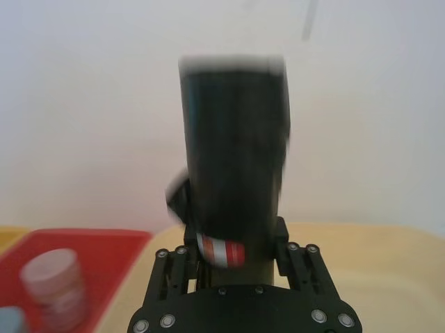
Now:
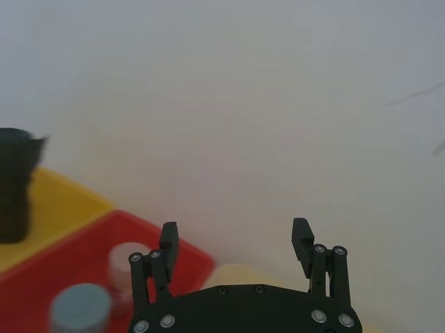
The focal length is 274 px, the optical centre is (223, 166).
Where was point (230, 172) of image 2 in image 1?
hidden
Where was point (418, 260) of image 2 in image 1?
[397, 148]
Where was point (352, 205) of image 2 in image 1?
[315, 121]
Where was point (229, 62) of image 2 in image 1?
[145, 31]
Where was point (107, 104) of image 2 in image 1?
[55, 123]
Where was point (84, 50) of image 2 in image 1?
[11, 79]
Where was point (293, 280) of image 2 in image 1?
[293, 221]
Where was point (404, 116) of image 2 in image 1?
[323, 9]
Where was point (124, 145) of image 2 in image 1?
[86, 156]
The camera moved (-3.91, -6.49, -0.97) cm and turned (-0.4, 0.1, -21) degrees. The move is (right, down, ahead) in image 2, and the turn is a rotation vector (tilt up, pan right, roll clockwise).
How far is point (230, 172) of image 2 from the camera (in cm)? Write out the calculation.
In image 1: hidden, so can't triangulate
Estimated depth: about 40.1 cm
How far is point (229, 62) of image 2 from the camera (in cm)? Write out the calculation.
In image 1: (145, 31)
Lens distortion: small
Without the rotation = (145, 31) rotated by (0.4, -0.1, 21) degrees = (198, 9)
Disparity in y = 9 - 62 = -53 px
Pixels from centre = 9 - 166 = -157 px
Depth = (focal length * move down - pixels from centre * move ahead) / disparity = (274 * (-6.49) - (-157) * (-0.97)) / (-53) = (-1778.26 - 152.29) / (-53) = -1930.55 / (-53) = 36.4 cm
